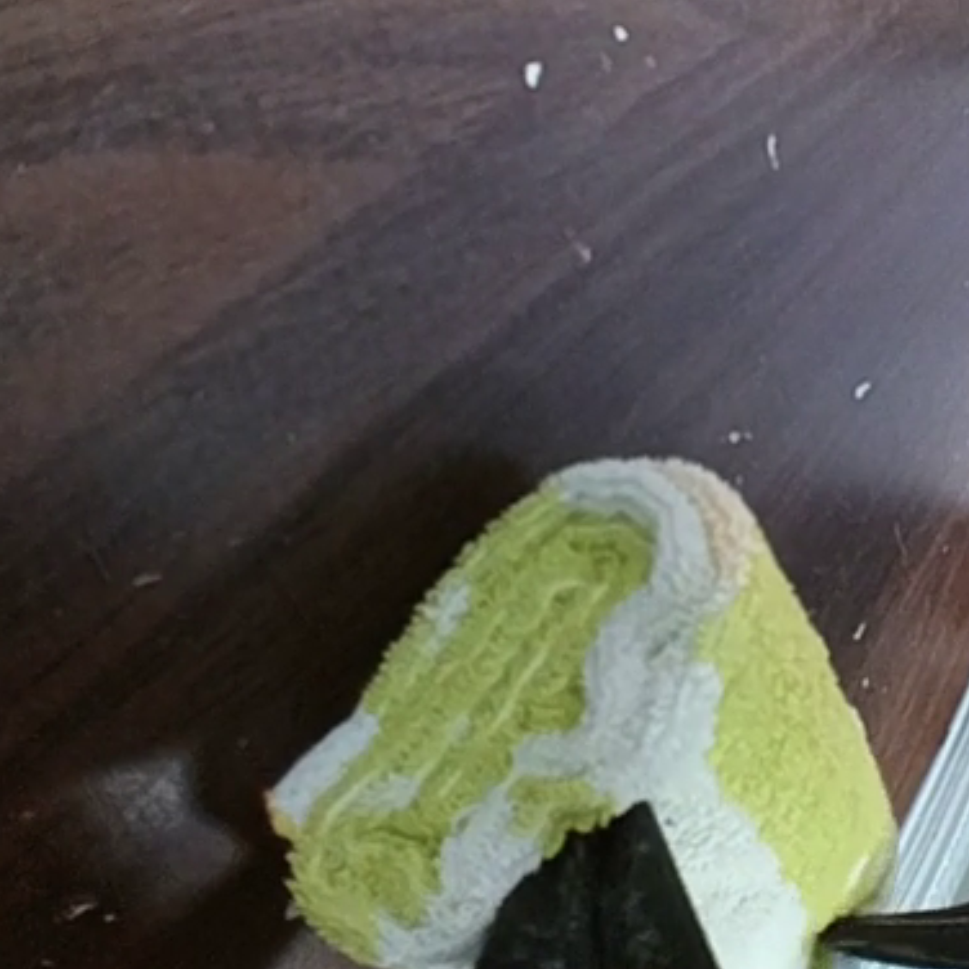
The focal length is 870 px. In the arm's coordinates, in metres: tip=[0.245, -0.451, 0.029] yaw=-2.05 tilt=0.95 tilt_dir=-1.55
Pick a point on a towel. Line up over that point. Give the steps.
Towel: at (619, 653)
Where the gripper would land: (468, 783)
Offset right in the image ≈ -0.006 m (measured parallel to the ground, though from here the point appears right of the landing spot)
Offset up in the image ≈ 0.027 m
Image right, in the arm's axes = (cos(yaw), sin(yaw)) = (cos(-2.05), sin(-2.05)) = (-0.461, -0.887)
Image up, in the arm's axes = (-sin(yaw), cos(yaw)) = (0.887, -0.461)
Move = offset right × image right + offset up × image up = -0.006 × (-0.461, -0.887) + 0.027 × (0.887, -0.461) = (0.027, -0.007) m
New position = tip + move = (0.245, -0.451) + (0.027, -0.007) = (0.272, -0.458) m
Length of the move = √(0.027² + (-0.007)²) = 0.028 m
Lined up before the move (within 0.02 m)? 0.028 ≥ 0.02, so no
